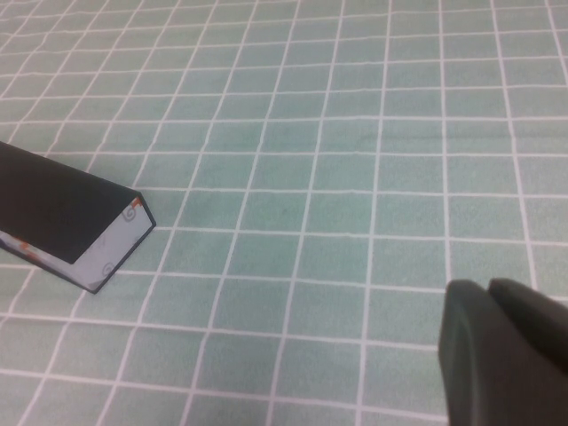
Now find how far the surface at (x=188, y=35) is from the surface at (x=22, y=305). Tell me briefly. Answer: ~33.4 cm
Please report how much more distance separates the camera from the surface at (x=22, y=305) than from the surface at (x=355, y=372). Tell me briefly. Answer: by 6.3 cm
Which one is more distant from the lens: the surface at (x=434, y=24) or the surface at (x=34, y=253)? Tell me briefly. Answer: The surface at (x=434, y=24) is deeper.
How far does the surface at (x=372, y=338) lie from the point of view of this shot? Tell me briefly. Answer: Its depth is about 31.8 cm.
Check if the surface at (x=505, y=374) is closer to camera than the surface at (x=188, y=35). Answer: Yes
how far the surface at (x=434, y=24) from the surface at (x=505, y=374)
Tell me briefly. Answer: Somewhere around 51.8 cm.
